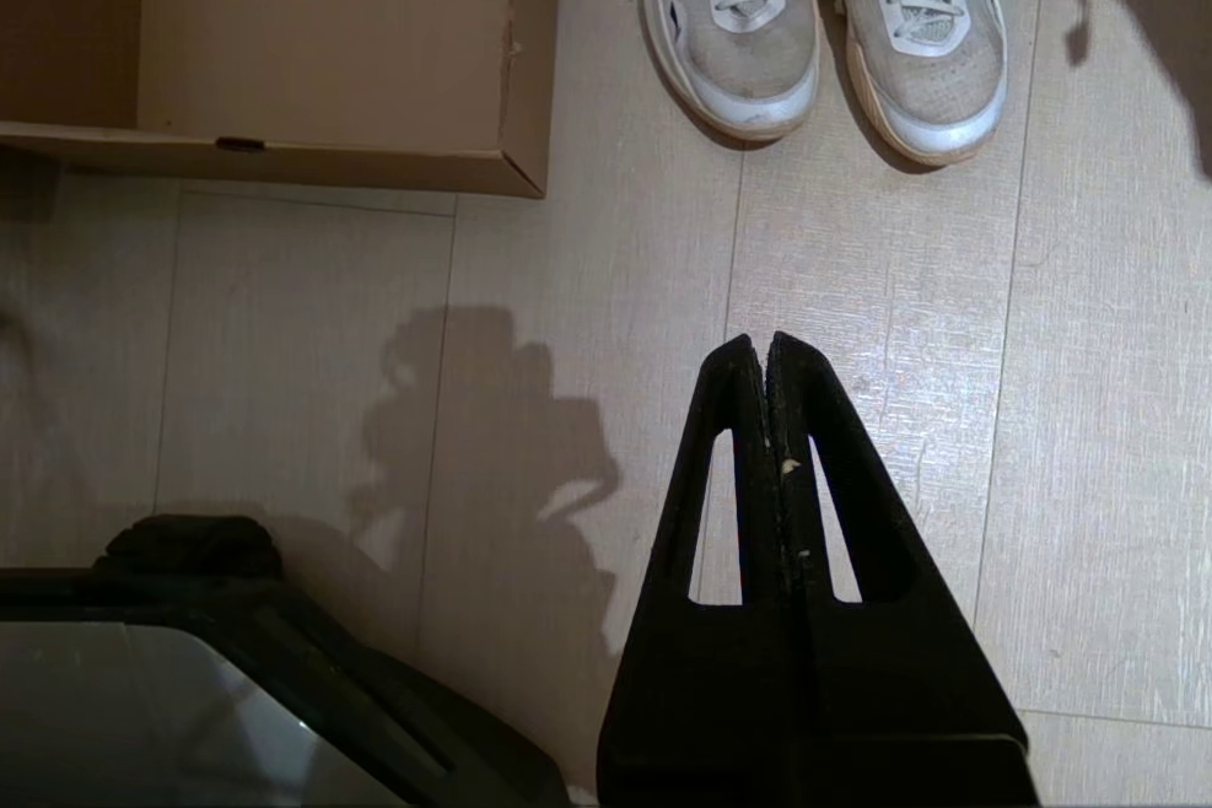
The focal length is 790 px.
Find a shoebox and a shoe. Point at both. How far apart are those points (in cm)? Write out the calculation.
Shoebox: at (319, 63), depth ≈ 57.5 cm
Shoe: at (728, 5), depth ≈ 52.1 cm
Offset across the image ≈ 29.8 cm
Depth offset = 57.5 − 52.1 = 5.4 cm
Distance = √(offset across the image² + depth offset²) = √(29.8² + 5.4²) = 30.3 cm
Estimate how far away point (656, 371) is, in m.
0.583
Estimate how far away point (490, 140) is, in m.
0.574
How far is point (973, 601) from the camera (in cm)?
58.3
